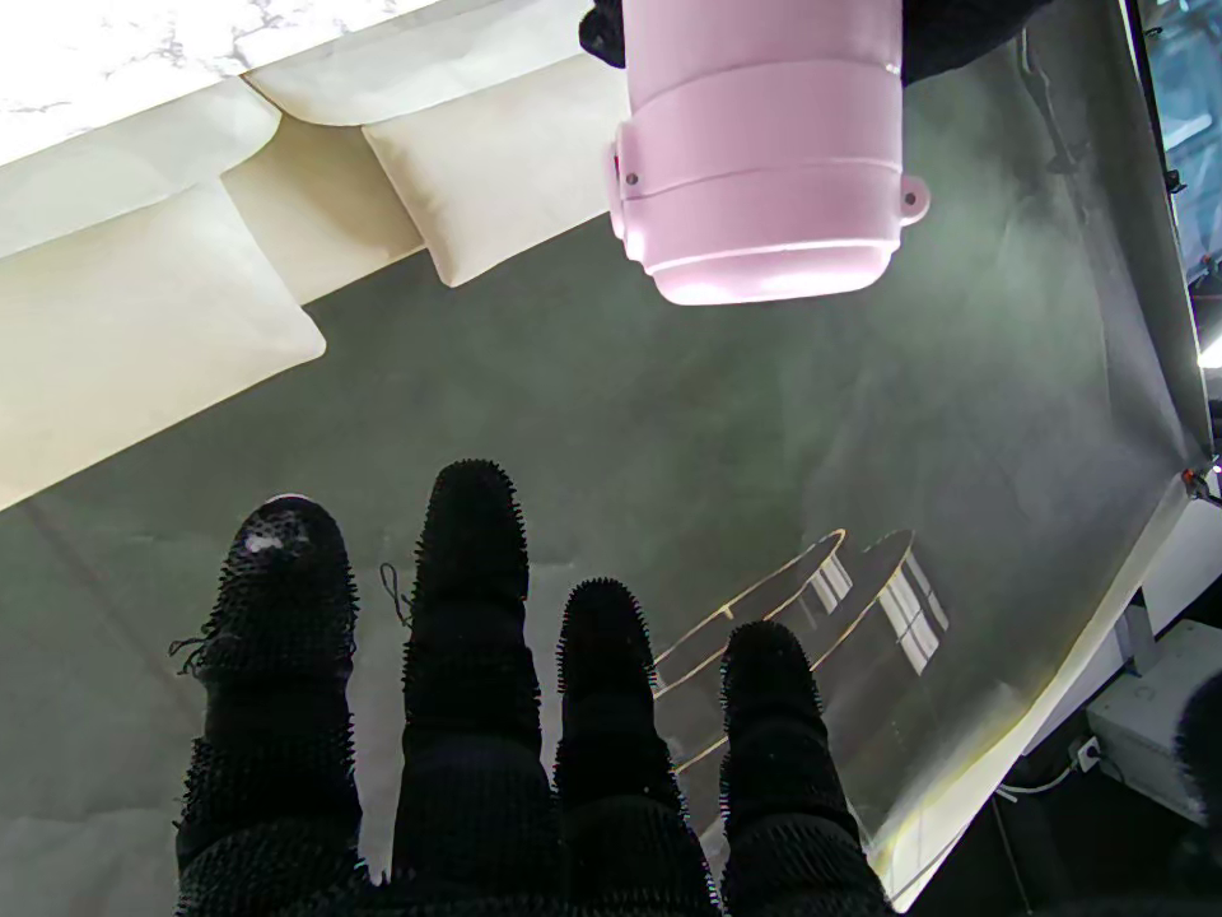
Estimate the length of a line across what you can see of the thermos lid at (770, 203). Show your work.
Real size ≈ 5.0 cm
Endpoints: (755, 67), (781, 299)
Size in pixels = √((781 − 755)² + (299 − 67)²) = 233 px
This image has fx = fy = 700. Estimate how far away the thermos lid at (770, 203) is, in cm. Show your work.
Depth = focal length × real size ÷ size in pixels = 700 × 5.0 ÷ 233 = 15.0 cm
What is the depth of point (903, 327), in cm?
91.3
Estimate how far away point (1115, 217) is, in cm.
112.0
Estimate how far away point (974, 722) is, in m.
0.941
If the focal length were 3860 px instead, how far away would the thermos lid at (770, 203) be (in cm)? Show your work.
Depth = focal length × real size ÷ size in pixels = 3860 × 5.0 ÷ 233 = 82.8 cm
